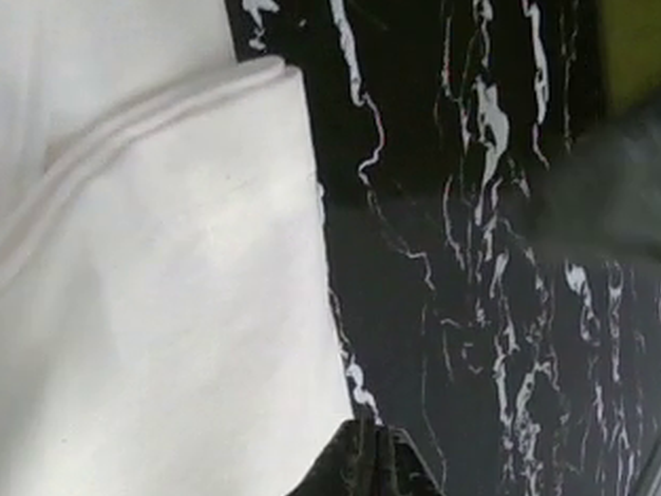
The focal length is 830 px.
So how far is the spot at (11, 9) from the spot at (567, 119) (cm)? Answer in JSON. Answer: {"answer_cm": 31.1}
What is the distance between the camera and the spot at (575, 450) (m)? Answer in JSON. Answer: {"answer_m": 0.483}
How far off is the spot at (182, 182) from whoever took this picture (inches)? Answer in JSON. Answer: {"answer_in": 7.1}
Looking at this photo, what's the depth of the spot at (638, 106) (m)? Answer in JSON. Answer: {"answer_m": 0.134}
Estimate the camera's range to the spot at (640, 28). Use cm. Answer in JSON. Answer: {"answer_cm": 36.6}
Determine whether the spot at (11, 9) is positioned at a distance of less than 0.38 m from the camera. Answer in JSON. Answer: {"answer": true}
